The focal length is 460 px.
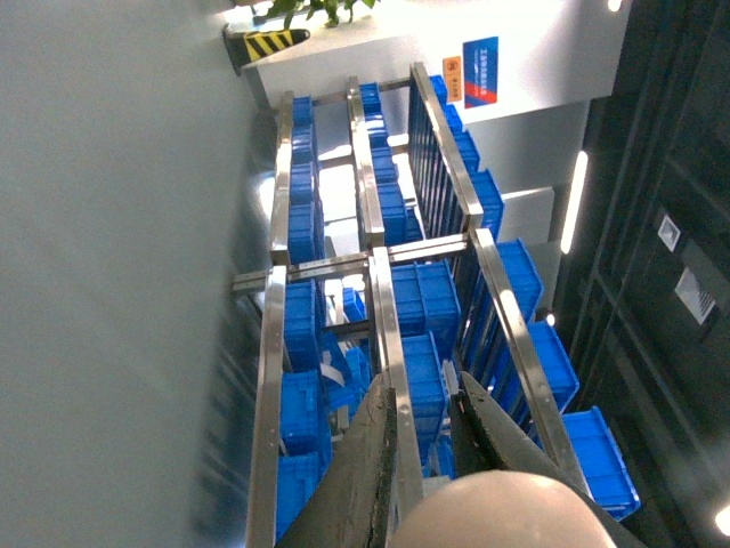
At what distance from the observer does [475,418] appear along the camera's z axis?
8.2 cm

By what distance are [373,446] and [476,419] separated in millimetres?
19

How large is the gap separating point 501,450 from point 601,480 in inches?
72.85

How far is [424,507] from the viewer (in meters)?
0.072

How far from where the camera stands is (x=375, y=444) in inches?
3.01

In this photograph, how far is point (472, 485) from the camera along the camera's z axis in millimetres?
88

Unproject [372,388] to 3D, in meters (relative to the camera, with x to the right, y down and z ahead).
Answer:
(-0.001, 0.024, 0.104)

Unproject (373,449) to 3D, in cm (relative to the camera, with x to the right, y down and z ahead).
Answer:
(-0.1, 2.8, 7.5)

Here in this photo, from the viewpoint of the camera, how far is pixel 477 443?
7.8 centimetres

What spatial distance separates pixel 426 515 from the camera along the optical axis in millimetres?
69

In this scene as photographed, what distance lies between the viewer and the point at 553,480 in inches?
2.60

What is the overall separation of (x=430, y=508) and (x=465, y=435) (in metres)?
0.018

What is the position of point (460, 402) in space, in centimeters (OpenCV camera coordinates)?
(1.6, 2.3, 8.8)

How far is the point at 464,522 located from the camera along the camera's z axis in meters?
0.097

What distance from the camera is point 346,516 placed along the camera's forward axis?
61mm
